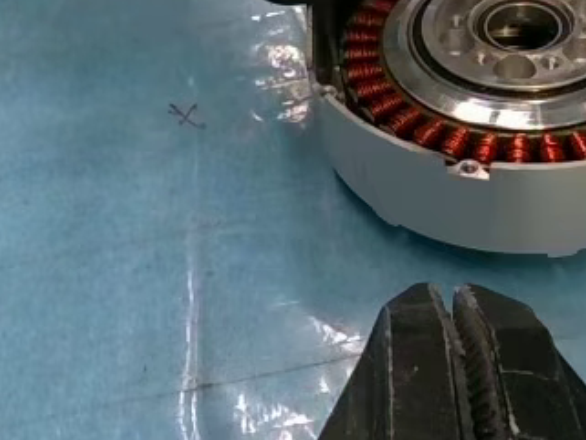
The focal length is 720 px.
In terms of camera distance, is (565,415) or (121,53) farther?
(121,53)

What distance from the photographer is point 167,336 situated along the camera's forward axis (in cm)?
15.2

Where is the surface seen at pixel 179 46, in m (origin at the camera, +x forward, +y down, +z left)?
(0.211, -0.049, 0.032)

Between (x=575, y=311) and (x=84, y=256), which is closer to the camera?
(x=575, y=311)

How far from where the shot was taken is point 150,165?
18.3 centimetres

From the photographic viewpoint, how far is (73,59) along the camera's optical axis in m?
0.214

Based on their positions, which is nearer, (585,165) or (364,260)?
(585,165)

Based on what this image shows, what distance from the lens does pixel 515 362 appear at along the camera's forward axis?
0.071 metres

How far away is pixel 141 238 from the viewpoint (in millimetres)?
169

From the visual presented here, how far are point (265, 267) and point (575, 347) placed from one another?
0.067 metres

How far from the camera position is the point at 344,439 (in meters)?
0.069

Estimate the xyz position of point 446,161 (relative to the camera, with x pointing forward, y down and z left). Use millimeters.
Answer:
(131, -11, -28)

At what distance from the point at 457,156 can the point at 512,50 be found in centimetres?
2.9

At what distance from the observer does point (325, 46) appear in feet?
0.523

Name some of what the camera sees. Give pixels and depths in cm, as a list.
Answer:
- motor housing (537,194): 12.8 cm

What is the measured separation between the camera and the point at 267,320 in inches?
5.93

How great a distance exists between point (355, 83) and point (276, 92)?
4.6 cm

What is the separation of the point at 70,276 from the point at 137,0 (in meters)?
0.101
